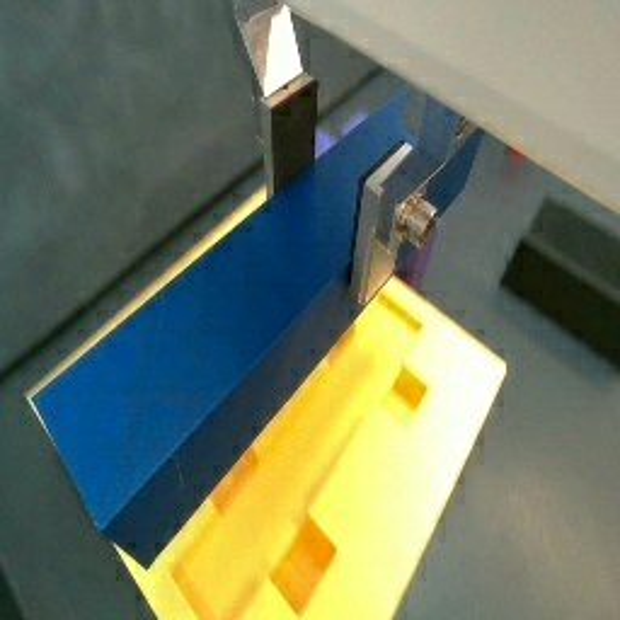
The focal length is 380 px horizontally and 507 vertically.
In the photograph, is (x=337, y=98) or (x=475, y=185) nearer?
(x=475, y=185)

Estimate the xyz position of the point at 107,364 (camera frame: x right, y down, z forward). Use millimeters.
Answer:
(-54, 11, 104)

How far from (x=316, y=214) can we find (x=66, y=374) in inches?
3.45

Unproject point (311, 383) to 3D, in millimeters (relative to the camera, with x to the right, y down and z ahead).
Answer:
(6, 37, 264)

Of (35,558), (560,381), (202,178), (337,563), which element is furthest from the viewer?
(202,178)

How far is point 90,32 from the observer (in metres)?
0.344

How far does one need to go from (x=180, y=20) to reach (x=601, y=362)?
18.72 inches

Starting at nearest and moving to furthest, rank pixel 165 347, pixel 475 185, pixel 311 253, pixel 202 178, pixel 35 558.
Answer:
1. pixel 165 347
2. pixel 311 253
3. pixel 35 558
4. pixel 202 178
5. pixel 475 185

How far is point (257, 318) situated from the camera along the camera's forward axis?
0.380ft

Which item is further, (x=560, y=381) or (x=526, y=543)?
(x=560, y=381)

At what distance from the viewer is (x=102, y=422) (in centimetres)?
9.6

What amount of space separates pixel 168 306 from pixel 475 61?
93mm

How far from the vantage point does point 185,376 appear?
10.3cm

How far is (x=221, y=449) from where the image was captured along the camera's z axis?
11.2cm

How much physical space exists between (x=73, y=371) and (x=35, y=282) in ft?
0.885

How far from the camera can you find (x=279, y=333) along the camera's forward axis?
0.113m

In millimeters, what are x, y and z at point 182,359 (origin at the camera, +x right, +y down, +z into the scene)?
(-34, 10, 106)

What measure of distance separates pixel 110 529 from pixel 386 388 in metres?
0.209

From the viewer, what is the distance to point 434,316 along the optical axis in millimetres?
285

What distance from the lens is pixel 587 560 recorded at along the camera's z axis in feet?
0.842

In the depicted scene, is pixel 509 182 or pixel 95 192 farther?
pixel 509 182

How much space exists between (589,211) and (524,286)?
0.517 feet

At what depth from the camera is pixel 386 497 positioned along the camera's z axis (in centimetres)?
22.0
